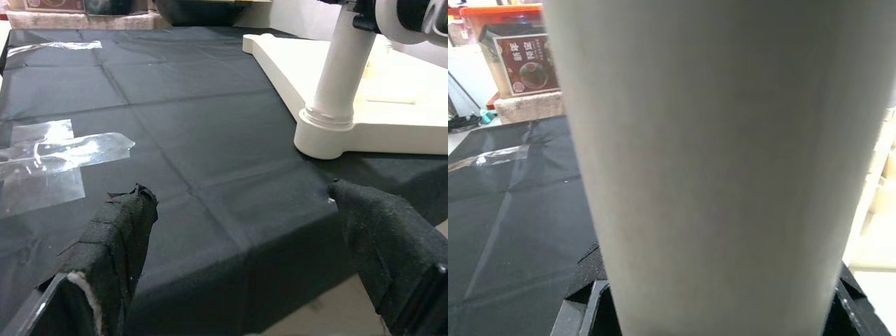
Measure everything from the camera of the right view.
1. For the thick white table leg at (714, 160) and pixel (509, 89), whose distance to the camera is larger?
Pixel (509, 89)
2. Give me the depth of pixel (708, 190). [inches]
~1.7 in
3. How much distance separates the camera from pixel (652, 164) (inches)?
~1.7 in
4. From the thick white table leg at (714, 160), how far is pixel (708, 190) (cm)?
~0.5 cm
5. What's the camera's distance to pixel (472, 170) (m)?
~0.504 m
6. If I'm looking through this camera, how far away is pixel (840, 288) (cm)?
~6.5 cm
